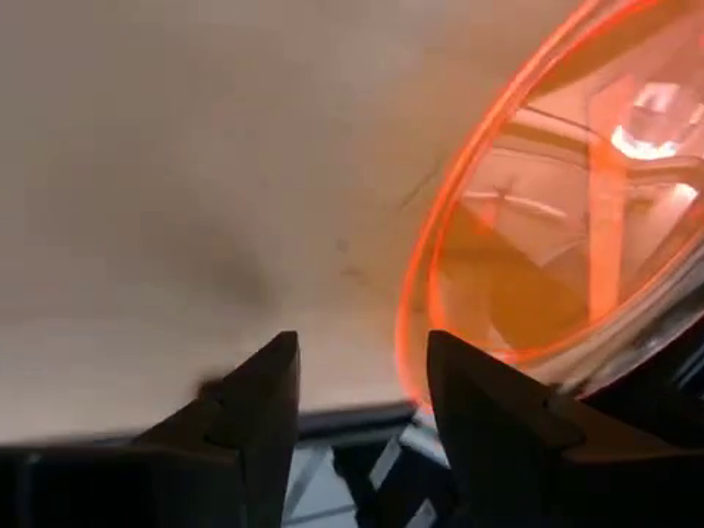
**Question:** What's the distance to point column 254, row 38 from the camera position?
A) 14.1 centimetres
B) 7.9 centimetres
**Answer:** B

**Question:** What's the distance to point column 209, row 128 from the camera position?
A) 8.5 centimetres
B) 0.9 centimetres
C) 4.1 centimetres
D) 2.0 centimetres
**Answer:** A

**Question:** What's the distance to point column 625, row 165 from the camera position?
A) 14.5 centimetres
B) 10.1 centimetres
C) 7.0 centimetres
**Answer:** A

